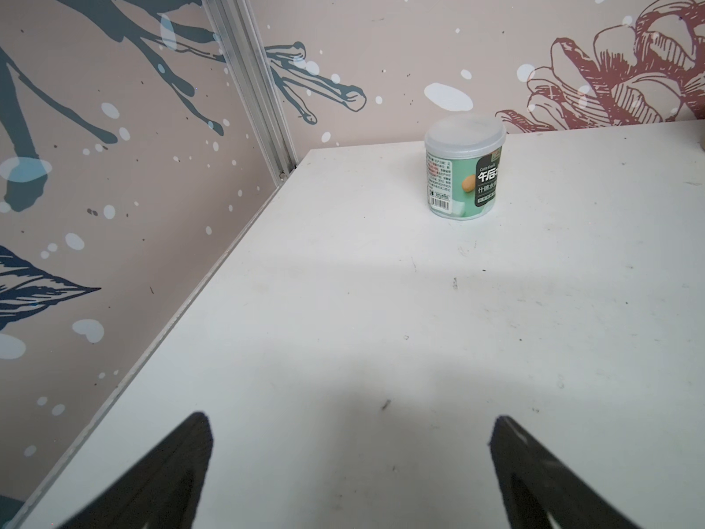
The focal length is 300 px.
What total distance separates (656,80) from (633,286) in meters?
0.269

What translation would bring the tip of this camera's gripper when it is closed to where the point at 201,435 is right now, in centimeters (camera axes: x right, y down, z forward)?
(-4.6, 0.0, -0.5)

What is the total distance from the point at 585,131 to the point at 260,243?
399 millimetres

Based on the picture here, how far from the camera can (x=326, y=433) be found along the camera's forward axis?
0.181 m

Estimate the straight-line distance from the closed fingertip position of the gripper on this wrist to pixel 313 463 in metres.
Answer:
0.097

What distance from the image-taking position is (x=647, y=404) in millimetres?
156

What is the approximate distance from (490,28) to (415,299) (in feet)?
1.017

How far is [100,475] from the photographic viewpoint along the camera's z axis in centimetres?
19.2

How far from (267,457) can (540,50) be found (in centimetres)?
45.1

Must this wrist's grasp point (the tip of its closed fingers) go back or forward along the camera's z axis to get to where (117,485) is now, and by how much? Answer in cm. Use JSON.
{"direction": "back", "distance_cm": 2.9}

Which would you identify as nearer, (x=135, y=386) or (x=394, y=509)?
(x=394, y=509)

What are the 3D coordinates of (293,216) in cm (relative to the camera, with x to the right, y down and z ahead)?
(-7.1, -5.4, 35.8)

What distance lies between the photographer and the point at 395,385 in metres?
0.192

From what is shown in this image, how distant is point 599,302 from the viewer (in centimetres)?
20.0

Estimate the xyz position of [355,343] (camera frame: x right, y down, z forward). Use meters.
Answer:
(0.002, 0.054, 0.219)

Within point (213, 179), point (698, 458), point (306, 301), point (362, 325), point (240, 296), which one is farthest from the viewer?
point (213, 179)

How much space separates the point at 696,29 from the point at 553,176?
0.618 ft

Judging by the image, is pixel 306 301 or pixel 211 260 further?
pixel 211 260

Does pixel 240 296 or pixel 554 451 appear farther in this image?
pixel 240 296

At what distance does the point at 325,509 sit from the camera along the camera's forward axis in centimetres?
15.5

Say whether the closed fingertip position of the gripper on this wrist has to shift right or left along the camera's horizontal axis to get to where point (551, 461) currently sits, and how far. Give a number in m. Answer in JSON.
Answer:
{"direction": "right", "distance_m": 0.049}

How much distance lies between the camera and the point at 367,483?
15.9 centimetres

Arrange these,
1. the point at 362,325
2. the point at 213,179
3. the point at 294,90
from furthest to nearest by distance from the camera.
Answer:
the point at 294,90 → the point at 213,179 → the point at 362,325

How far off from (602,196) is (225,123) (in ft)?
1.463

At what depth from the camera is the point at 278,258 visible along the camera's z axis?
30.7 centimetres

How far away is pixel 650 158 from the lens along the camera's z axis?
0.288 m

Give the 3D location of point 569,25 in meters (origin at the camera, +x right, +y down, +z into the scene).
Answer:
(0.232, -0.239, 0.310)
